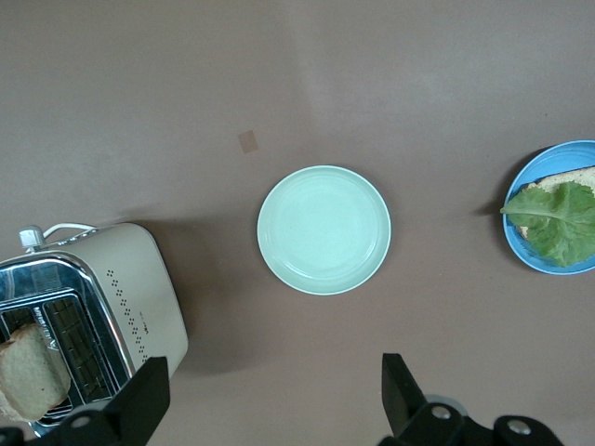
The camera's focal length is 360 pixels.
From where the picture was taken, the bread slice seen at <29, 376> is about 16.0 in away.
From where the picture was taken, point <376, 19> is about 19.4 in away.
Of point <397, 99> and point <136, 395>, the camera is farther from point <397, 99>.
